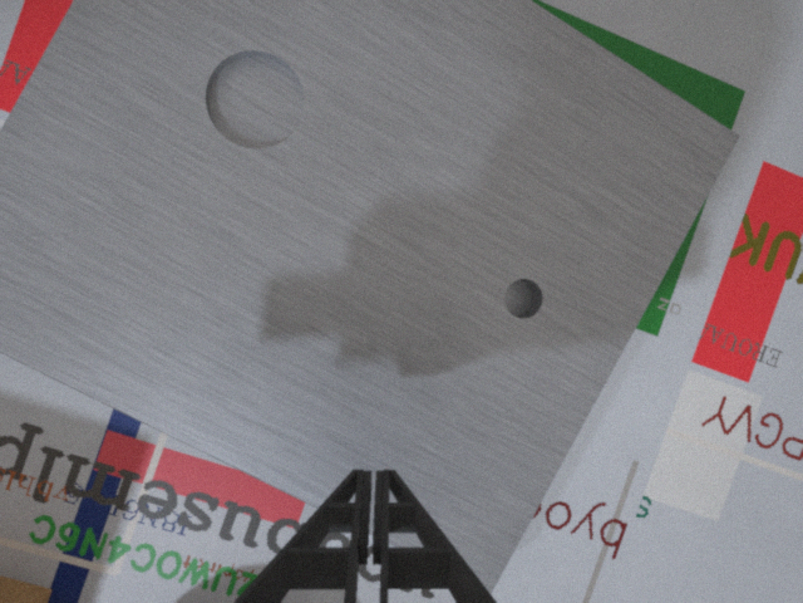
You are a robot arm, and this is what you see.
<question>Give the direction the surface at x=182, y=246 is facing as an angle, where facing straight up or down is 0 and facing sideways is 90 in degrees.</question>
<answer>0°.</answer>
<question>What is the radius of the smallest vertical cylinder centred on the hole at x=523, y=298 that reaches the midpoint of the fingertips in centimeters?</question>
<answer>6.9 cm.</answer>
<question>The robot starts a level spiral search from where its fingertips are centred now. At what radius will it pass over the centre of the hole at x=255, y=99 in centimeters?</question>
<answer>11.2 cm.</answer>
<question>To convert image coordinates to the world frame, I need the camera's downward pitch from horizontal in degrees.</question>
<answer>83°.</answer>
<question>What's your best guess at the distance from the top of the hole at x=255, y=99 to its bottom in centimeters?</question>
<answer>0.5 cm.</answer>
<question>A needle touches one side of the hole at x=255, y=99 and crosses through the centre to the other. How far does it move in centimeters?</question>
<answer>3.0 cm.</answer>
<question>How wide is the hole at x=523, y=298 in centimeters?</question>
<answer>1.3 cm.</answer>
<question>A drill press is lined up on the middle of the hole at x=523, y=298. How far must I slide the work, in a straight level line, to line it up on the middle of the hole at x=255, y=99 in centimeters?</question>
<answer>10.5 cm.</answer>
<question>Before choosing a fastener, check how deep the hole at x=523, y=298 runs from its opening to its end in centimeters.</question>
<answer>1.1 cm.</answer>
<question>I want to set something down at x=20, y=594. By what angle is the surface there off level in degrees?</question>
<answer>90°.</answer>
